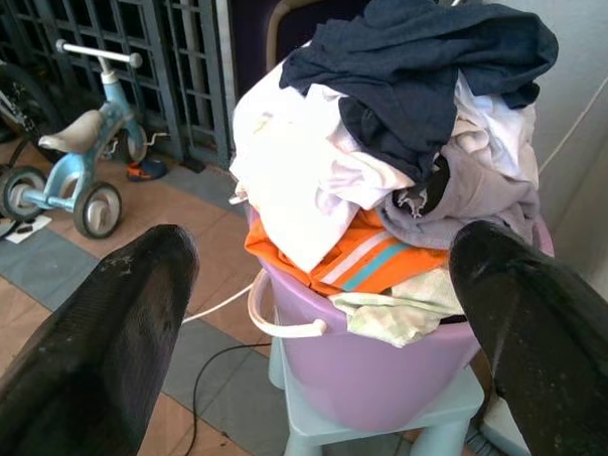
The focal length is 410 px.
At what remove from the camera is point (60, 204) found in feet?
4.056

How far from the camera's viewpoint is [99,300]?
64mm

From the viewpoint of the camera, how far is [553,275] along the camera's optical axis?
0.234ft

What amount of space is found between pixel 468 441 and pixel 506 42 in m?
0.811

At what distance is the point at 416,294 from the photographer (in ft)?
1.125

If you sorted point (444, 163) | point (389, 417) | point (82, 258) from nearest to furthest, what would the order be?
point (444, 163), point (389, 417), point (82, 258)

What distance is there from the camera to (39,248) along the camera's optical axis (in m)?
1.220

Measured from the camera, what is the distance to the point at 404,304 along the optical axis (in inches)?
13.27

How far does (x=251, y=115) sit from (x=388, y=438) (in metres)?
0.734

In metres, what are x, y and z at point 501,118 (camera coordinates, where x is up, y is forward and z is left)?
(0.101, 0.376, -0.182)

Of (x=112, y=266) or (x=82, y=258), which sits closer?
(x=112, y=266)

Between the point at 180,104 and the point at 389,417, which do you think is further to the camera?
the point at 180,104

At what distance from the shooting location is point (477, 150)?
37.8 cm

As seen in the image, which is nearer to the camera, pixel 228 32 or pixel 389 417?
pixel 389 417

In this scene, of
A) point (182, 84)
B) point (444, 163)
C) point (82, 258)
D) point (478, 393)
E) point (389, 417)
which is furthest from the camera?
point (182, 84)

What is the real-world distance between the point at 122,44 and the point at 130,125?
0.268 metres

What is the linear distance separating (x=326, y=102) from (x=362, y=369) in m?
0.275

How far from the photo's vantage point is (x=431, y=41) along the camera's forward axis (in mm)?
354

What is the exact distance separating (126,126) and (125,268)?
1499 mm

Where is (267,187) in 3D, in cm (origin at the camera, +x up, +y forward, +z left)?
(3.8, 39.1, 3.5)

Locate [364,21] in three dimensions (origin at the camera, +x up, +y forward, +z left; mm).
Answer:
(217, 426, -64)

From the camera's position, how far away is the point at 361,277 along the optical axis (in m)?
0.355

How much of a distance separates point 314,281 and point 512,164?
0.693 ft
